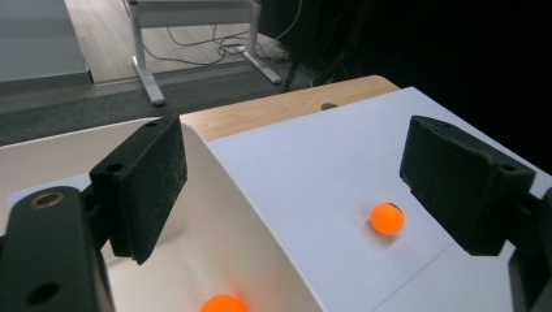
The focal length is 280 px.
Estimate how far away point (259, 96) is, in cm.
178.8
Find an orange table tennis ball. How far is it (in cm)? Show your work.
Location: (386, 215)
Edge pixels: (370, 219), (404, 219)
Apparent size = 404 − 370 = 34 px
Real size ≈ 3.9 cm
Depth = focal length × real size ÷ apparent size = 280 × 3.9 ÷ 34 = 32.1 cm
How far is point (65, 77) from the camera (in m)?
1.49
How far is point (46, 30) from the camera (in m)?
1.33
